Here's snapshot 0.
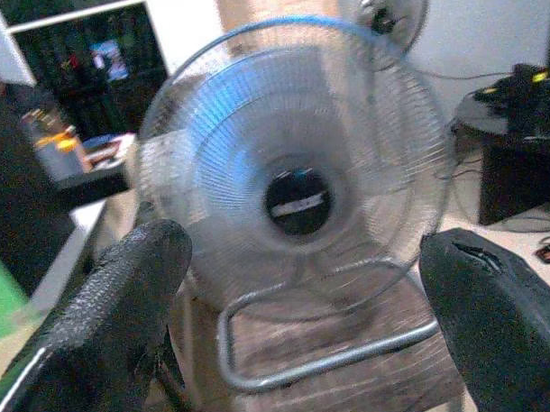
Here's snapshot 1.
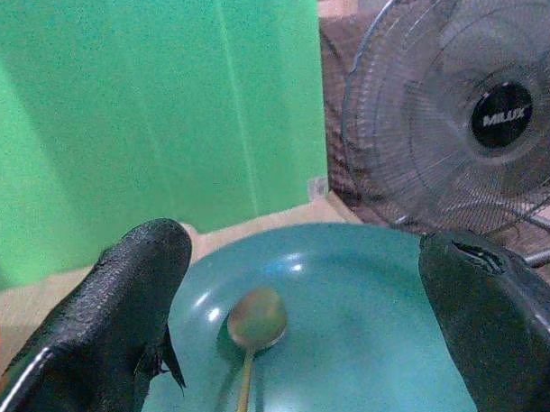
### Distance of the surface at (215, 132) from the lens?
31.5 centimeters

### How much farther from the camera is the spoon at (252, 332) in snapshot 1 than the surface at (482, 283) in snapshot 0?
15.2 centimeters

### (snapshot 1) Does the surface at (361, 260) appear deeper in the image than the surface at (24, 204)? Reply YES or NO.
NO

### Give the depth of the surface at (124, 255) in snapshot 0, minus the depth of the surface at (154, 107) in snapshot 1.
-21.7 centimeters

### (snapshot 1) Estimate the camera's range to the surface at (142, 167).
31.0 centimeters

